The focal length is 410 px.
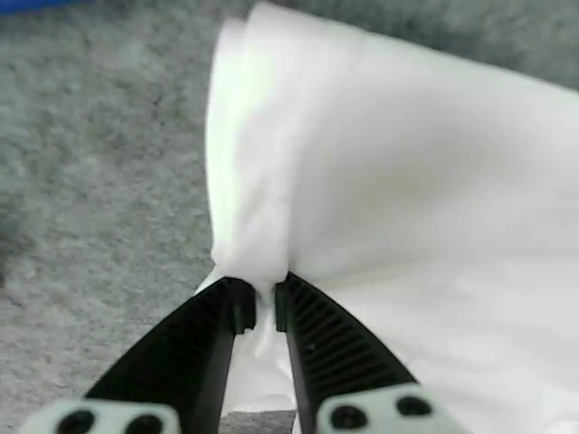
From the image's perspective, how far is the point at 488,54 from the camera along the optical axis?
7.4 cm

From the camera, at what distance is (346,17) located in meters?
0.072

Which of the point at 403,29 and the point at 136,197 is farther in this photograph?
the point at 136,197

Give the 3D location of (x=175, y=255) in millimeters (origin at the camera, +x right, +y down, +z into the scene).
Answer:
(-31, 13, 123)

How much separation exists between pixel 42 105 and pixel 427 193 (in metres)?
0.088

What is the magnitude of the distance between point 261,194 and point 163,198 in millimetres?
27

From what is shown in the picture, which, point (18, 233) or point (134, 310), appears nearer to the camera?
point (18, 233)

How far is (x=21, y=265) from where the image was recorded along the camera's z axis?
13.5cm

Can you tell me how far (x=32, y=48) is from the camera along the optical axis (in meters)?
0.081

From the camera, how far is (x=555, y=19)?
68 mm

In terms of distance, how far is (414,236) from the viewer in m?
0.106

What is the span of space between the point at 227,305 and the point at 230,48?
65 mm

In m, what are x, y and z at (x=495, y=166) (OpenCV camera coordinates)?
(0.047, -0.010, 0.090)

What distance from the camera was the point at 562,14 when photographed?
0.221 feet

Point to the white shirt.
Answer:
(407, 180)

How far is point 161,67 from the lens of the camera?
0.081m

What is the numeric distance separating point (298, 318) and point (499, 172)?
58 mm

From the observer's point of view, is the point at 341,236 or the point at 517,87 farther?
the point at 341,236
